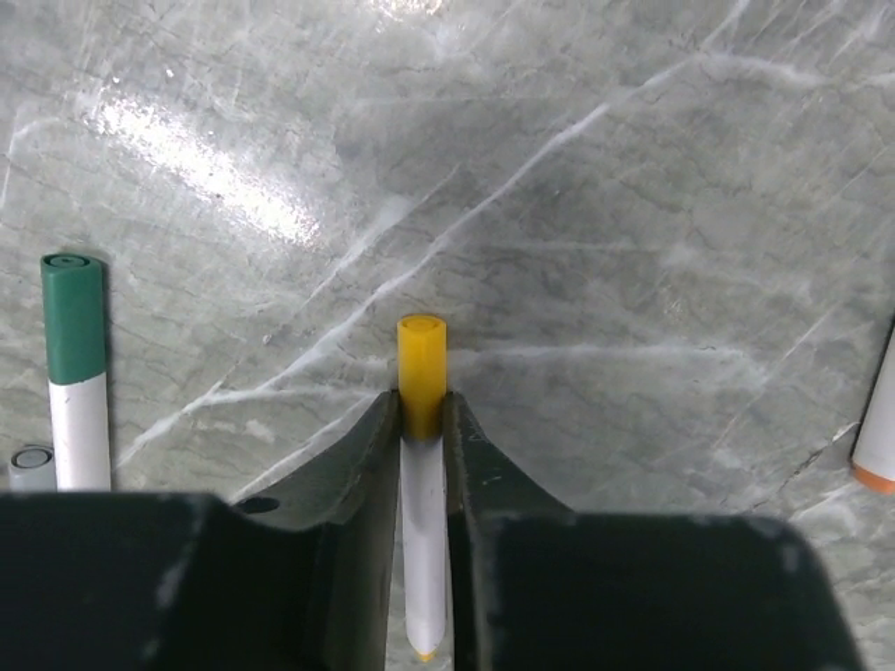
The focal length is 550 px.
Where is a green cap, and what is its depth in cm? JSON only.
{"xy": [73, 278], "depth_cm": 12.5}
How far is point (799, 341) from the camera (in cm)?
14.9
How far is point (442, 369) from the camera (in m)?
0.140
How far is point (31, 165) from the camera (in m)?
0.122
